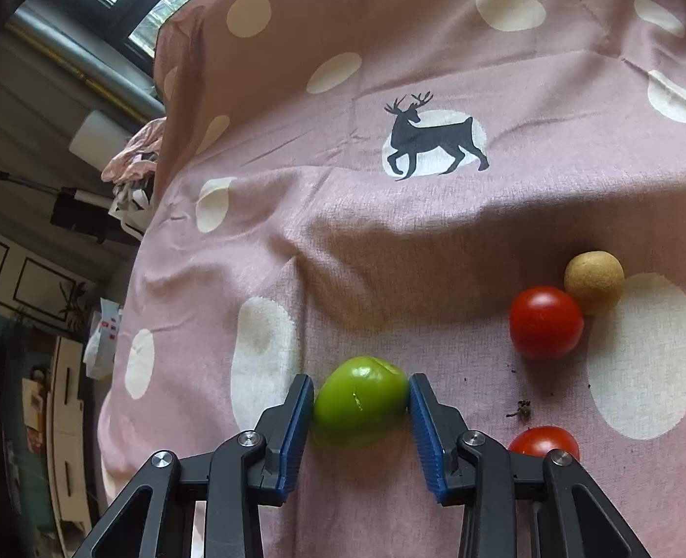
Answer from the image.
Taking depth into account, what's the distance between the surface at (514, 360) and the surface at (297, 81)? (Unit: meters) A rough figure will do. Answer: 0.35 m.
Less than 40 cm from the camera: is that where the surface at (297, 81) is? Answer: Yes.
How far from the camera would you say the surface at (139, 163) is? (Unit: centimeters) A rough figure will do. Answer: 42 cm.
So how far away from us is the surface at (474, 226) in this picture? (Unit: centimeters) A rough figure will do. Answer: 11 cm.
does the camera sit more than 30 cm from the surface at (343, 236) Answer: No.
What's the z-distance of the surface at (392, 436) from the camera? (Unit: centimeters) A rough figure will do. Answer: 11 cm.
